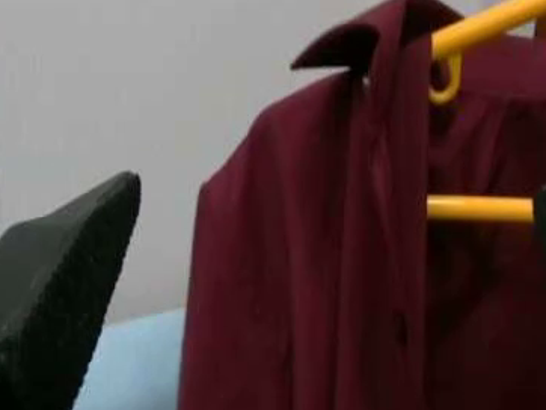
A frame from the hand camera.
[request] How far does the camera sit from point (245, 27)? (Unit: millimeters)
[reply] 604
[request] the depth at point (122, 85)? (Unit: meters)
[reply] 0.538
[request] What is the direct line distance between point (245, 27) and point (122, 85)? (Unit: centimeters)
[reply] 15.9
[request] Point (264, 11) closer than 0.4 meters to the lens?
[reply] nope
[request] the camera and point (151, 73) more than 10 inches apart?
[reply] yep
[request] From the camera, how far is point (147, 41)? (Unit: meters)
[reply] 0.545
